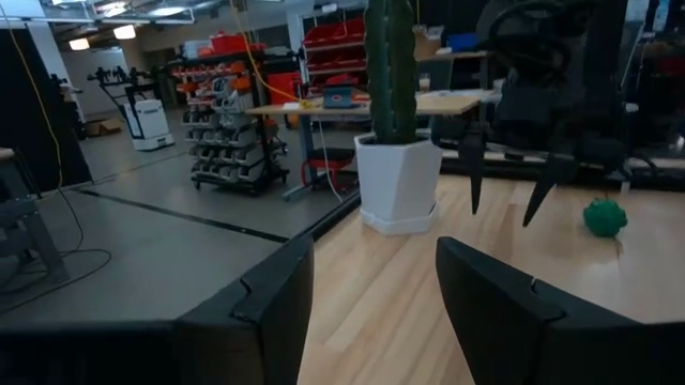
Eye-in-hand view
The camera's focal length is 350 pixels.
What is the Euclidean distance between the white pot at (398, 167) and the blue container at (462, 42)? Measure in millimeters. 3630 millimeters
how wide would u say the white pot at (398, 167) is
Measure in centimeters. 11.5 centimeters
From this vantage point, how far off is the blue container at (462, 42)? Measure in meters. 3.563 meters
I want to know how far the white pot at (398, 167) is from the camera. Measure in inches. 19.2 inches
